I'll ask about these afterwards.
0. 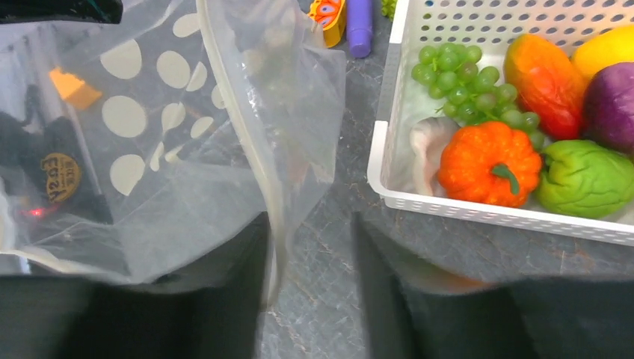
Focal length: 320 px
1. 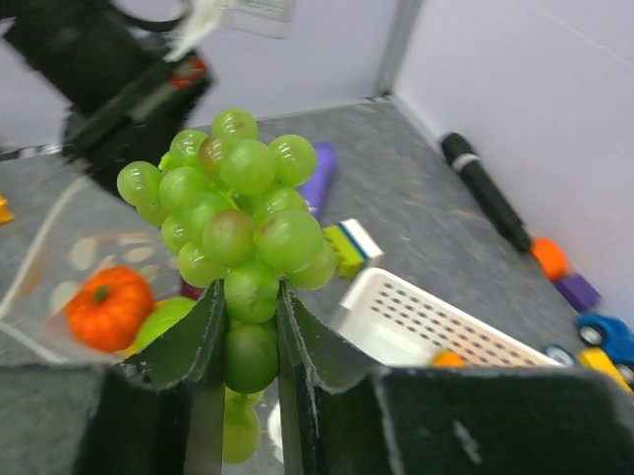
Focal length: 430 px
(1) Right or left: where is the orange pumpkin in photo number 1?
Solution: Left.
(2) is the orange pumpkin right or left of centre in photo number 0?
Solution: Right.
